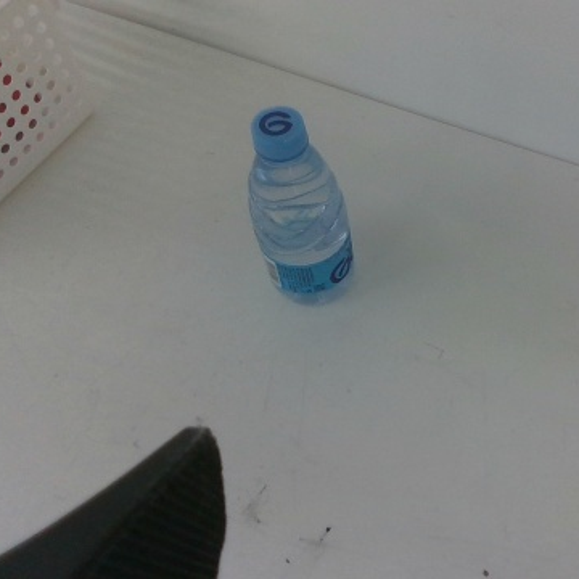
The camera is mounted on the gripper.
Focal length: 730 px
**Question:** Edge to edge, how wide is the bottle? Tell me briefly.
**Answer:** Roughly 6.2cm.

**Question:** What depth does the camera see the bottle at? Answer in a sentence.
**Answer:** The depth is 46.4cm.

